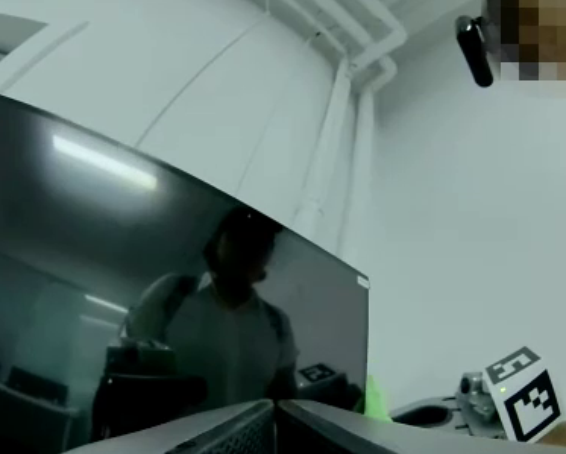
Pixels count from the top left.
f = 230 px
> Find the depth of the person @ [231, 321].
Approximately 14.3 cm.
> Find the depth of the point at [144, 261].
Approximately 13.9 cm.
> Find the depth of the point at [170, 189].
Approximately 17.4 cm.
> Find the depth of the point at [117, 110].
Approximately 55.5 cm.
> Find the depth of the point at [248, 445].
Approximately 6.4 cm.
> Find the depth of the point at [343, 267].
Approximately 26.2 cm.
